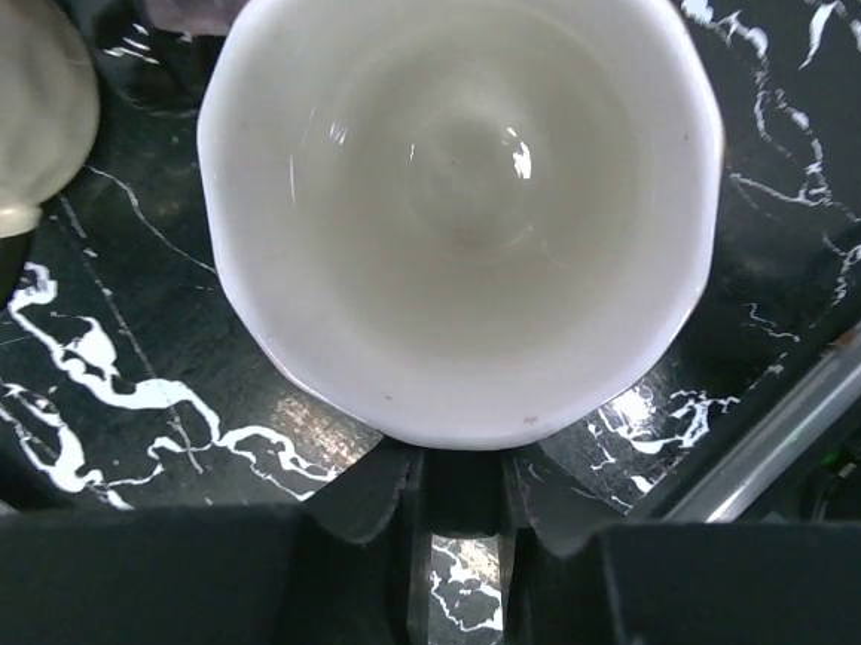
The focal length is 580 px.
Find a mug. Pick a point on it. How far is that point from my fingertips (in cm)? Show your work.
Where the fingertips would meet: at (470, 413), depth ≈ 14.9 cm
Mug: at (461, 173), depth ≈ 13.0 cm
Forward = object depth − fingertip depth = 13.0 − 14.9 = -1.9 cm
Right of the fingertips ≈ -0.2 cm
Down from the fingertips ≈ -5.6 cm
Straight-line distance = √(forward² + right² + down²) = √((-1.9)² + (-0.2)² + (-5.6)²) = 5.9 cm
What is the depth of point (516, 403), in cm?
10.2
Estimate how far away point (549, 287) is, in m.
0.118
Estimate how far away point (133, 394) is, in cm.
21.8
